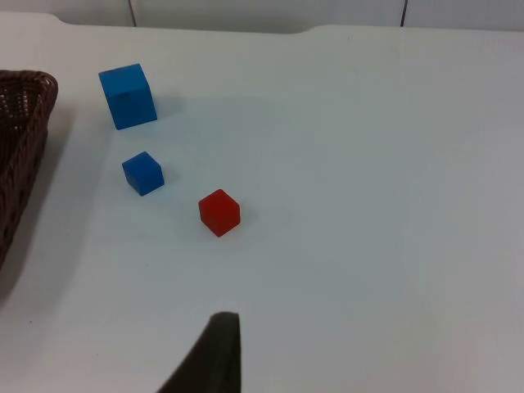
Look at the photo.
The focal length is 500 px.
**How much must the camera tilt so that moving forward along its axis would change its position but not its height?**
48 degrees

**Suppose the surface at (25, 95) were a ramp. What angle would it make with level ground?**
68 degrees

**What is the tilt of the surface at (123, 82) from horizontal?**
0 degrees

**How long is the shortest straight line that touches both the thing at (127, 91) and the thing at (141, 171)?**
8.5 cm

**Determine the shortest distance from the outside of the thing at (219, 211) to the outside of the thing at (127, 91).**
16.8 cm

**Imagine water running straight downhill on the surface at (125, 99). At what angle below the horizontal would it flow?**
88 degrees

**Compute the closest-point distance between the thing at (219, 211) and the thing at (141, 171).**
6.7 cm

